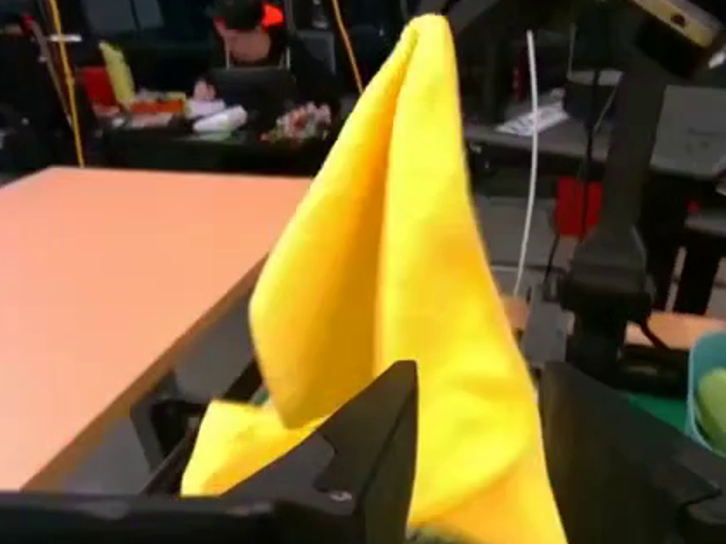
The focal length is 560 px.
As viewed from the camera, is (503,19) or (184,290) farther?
(184,290)

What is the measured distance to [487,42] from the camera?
22.4cm

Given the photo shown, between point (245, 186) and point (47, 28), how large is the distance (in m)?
1.290

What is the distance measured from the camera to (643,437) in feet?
0.224

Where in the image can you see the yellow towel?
(392, 304)

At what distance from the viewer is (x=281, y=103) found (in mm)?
2164

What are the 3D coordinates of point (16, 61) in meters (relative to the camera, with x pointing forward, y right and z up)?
(2.007, -1.157, 0.705)

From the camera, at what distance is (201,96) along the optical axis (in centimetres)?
233.6

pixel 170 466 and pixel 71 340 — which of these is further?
pixel 71 340

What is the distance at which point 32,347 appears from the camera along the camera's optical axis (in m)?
0.707

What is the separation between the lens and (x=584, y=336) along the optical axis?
1.871 feet

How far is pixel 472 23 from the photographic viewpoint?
0.694 ft

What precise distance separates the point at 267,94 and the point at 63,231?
4.192 feet

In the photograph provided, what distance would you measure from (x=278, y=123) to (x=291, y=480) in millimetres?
2008

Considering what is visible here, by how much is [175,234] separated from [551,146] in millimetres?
649

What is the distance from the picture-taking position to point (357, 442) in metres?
0.071

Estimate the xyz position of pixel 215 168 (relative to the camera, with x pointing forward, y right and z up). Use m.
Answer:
(1.989, -0.498, 0.352)

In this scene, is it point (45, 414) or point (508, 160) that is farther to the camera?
point (508, 160)
